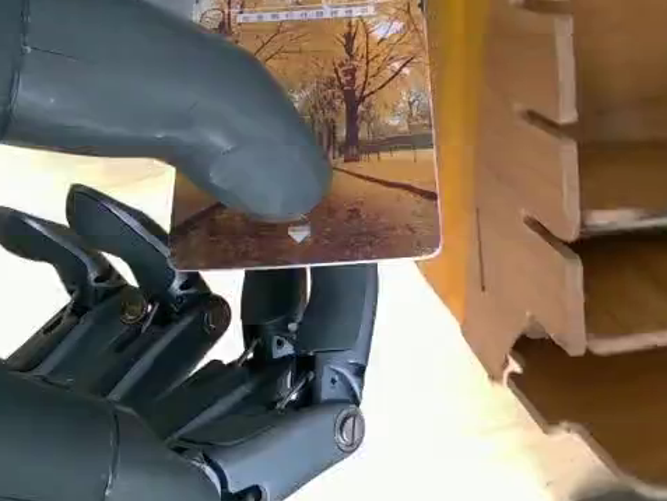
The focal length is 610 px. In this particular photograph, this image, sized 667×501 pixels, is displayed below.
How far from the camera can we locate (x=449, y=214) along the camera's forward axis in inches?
8.41

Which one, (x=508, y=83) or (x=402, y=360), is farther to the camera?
(x=402, y=360)

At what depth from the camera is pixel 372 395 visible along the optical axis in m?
0.295

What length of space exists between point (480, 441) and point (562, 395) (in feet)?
0.566

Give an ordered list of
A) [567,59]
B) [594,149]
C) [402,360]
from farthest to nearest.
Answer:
[402,360] > [594,149] > [567,59]

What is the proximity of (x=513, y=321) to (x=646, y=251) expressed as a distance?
52mm

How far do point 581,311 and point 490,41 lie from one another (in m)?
0.078

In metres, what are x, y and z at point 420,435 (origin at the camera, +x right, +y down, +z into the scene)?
(0.046, 0.098, 0.318)

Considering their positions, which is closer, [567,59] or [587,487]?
[567,59]

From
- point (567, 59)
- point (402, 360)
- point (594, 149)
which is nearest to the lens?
point (567, 59)

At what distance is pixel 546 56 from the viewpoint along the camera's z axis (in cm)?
14.4

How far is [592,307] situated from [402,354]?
0.137 m

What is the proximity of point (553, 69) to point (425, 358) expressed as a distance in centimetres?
17.8

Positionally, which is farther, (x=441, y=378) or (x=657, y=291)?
(x=441, y=378)

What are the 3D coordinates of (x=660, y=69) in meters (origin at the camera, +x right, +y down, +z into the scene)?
(0.106, -0.059, 0.203)

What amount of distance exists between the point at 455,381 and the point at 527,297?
0.499 ft

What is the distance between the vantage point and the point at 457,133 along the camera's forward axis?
0.200 metres

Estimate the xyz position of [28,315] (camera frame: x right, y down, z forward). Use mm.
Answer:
(-125, 27, 241)

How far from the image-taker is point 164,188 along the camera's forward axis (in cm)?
22.9

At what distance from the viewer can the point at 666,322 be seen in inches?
6.07

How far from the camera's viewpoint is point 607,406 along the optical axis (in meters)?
0.169

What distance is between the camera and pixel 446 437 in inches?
12.75

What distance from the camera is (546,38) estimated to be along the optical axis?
143 mm
